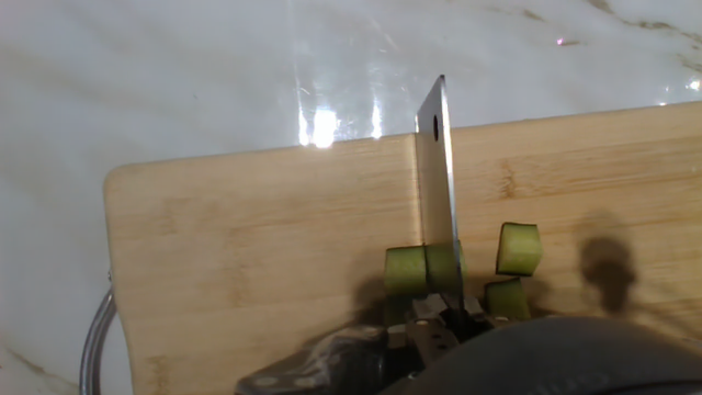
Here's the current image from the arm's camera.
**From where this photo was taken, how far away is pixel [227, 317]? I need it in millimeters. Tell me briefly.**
The depth is 249 mm.

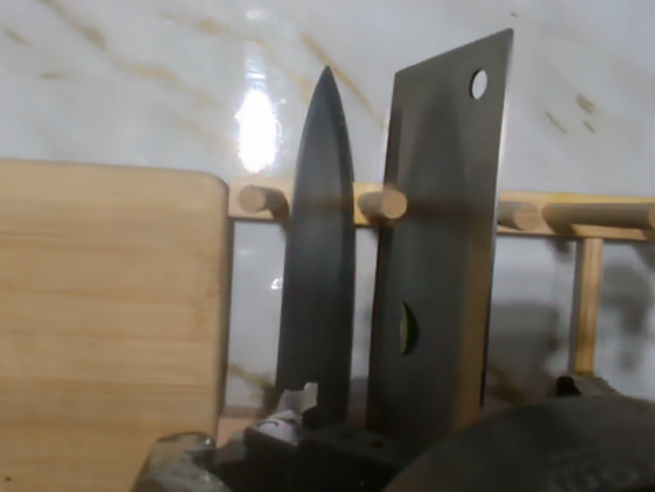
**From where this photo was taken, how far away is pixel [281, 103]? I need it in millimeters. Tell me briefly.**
The depth is 297 mm.

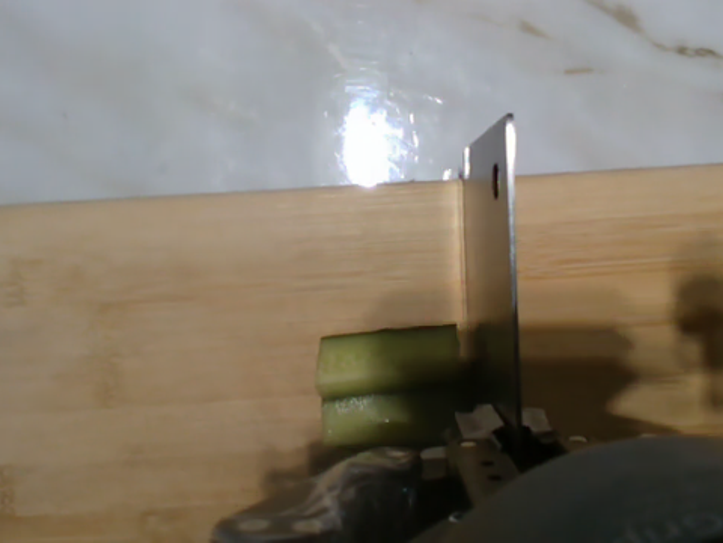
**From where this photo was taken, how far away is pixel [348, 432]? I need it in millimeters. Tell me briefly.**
The depth is 247 mm.

